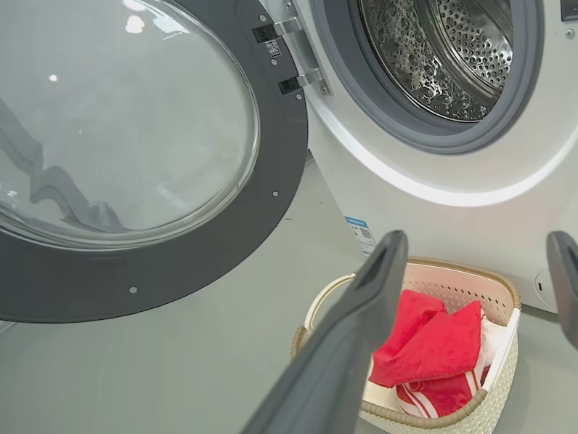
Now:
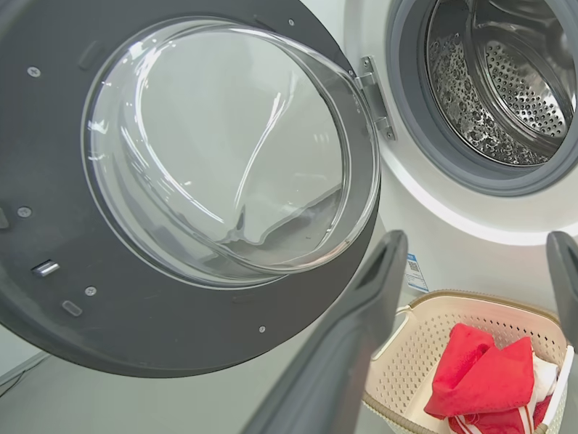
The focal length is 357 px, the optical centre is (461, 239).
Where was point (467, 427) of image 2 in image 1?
[414, 395]
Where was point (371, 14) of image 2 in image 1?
out of view
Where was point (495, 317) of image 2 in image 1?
[445, 282]
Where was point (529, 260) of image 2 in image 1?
[476, 221]
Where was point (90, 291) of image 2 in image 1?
out of view
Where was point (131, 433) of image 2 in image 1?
[76, 417]
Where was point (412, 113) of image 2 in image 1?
[344, 63]
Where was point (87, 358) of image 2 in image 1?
out of view
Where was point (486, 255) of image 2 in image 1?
[435, 218]
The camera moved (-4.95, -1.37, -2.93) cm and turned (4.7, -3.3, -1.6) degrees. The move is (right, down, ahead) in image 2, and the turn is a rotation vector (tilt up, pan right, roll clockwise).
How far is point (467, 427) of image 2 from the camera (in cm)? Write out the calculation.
Same point in image 1: (414, 395)
Lens distortion: small
With the camera's turn undone = (414, 395) rotated by (-4.7, 3.3, 1.6) degrees = (428, 429)
Disparity in x = 428 - 467 = -39 px
Pixels from centre = 428 - 461 = -33 px
Depth = (focal length * move right - pixels from centre * move ahead) / disparity = (357 * (-4.95) - (-33) * (-2.93)) / (-39) = (-1767.15 - 96.69) / (-39) = -1863.84 / (-39) = 47.8 cm
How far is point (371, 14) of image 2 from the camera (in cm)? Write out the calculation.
Same point in image 1: out of view, so can't triangulate
Estimated depth ≈ 49.5 cm
